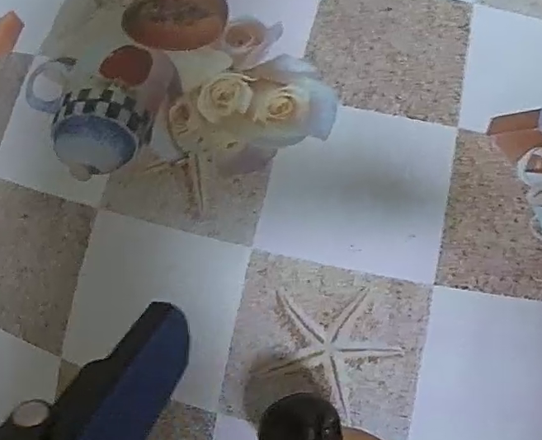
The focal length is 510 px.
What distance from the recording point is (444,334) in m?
0.169

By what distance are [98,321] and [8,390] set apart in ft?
0.186

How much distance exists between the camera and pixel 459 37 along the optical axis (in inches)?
7.60

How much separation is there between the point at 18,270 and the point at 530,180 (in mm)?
214

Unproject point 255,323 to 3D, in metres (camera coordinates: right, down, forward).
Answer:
(-0.006, 0.037, 0.181)

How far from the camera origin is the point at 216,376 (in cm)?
17.8

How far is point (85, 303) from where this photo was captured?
0.192 meters

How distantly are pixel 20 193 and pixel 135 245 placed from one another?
0.214 feet

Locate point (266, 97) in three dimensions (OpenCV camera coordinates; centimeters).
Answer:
(-0.2, -4.9, 20.0)

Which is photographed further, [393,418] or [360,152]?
[360,152]

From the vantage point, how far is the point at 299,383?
0.568 feet

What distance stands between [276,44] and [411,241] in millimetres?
100

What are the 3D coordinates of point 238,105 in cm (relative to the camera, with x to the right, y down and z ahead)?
(-1.4, -4.5, 20.1)

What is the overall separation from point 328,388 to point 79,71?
173mm

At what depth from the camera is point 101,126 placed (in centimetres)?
21.0

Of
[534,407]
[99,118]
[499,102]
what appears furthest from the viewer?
[99,118]

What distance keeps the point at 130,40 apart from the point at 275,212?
10.7 centimetres

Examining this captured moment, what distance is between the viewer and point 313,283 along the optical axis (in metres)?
0.180

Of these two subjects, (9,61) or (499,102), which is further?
(9,61)

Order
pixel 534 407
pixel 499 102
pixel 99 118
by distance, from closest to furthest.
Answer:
pixel 534 407, pixel 499 102, pixel 99 118

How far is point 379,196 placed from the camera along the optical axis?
0.184 m

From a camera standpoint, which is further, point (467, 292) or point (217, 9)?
point (217, 9)

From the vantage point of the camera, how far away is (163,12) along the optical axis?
21.9 centimetres
